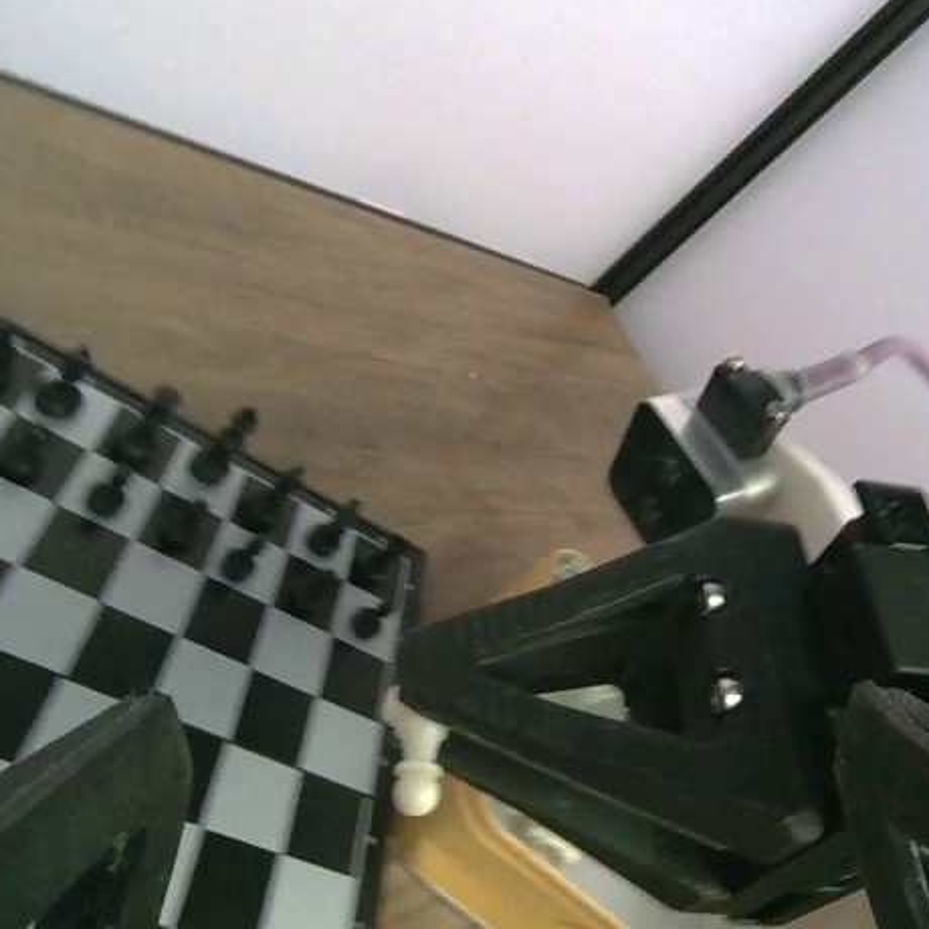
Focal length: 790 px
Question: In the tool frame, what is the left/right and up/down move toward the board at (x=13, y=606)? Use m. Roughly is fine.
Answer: left 0.17 m; down 0.09 m

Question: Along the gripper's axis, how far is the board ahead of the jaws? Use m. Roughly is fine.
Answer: approx. 0.15 m

